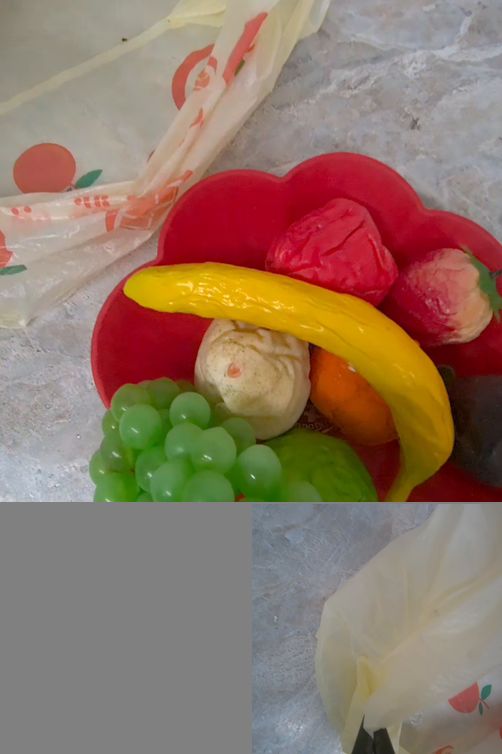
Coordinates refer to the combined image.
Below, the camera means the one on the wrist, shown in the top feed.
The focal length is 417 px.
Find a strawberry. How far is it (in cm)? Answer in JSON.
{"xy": [442, 295], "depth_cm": 22.5}
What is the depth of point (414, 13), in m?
0.337
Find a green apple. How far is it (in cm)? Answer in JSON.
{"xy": [339, 495], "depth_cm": 20.6}
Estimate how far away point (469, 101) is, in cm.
32.2
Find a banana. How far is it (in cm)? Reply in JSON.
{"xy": [329, 322], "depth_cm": 19.7}
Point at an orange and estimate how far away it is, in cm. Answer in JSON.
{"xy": [348, 398], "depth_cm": 22.9}
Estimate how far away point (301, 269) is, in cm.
22.5
